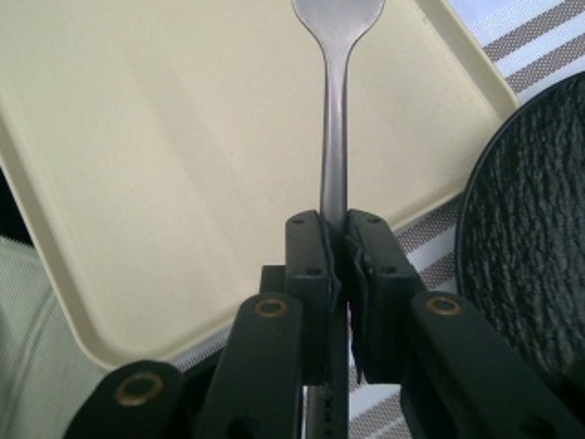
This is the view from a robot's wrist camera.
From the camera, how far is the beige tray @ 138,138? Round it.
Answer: 24 cm.
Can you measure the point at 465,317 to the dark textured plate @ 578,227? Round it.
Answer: 18 cm.
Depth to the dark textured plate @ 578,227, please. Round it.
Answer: 20 cm.
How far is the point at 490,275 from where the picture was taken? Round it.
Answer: 19 cm.
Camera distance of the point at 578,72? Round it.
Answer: 22 cm.
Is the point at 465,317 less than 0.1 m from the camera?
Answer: Yes.
